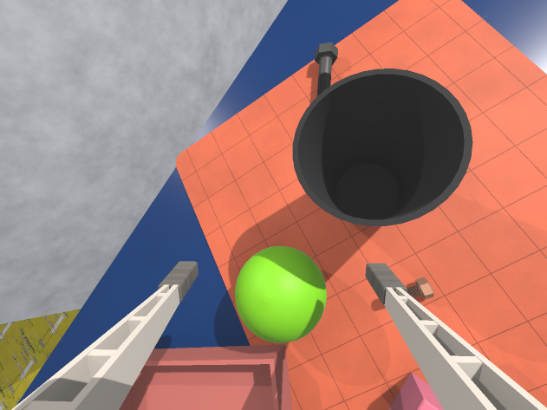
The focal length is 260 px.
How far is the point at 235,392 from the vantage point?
8.48 inches

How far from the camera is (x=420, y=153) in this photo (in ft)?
0.508

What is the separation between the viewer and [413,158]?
164mm

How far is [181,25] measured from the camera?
0.530m

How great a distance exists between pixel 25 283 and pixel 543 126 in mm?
867

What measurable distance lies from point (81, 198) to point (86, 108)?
7.81 inches

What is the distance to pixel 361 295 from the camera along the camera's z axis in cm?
20.3

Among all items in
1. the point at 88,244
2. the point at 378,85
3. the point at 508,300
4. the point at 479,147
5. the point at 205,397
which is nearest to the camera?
the point at 378,85

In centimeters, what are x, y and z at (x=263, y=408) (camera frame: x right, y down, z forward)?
(-0.7, 16.3, 20.6)

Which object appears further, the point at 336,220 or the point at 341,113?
the point at 336,220

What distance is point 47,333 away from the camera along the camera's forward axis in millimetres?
1169

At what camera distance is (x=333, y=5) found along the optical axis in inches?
10.29

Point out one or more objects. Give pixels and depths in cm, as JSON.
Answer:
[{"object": "ball", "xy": [280, 294], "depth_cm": 15.7}, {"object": "bolt", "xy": [421, 289], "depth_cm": 18.0}, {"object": "cup", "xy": [382, 147], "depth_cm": 18.6}]

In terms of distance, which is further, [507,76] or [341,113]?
[507,76]

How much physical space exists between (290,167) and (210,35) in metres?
0.528

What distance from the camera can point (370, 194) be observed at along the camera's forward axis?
0.211 meters

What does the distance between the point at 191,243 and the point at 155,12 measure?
476mm

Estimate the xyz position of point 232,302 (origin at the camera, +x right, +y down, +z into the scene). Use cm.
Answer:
(-3.7, 8.9, 23.4)
